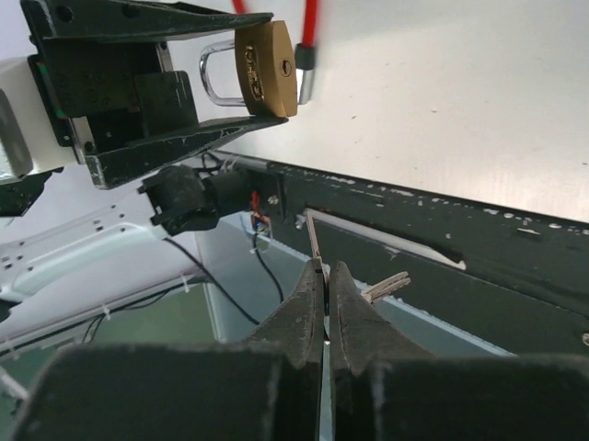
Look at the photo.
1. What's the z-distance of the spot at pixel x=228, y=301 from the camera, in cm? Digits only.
86.6
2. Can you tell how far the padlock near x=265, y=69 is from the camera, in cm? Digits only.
24.8
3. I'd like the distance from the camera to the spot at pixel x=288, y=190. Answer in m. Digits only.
0.536
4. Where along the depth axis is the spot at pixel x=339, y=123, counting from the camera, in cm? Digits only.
41.7
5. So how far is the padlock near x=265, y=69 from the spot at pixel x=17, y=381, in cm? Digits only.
73.1
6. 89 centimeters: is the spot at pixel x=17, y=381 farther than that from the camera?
No
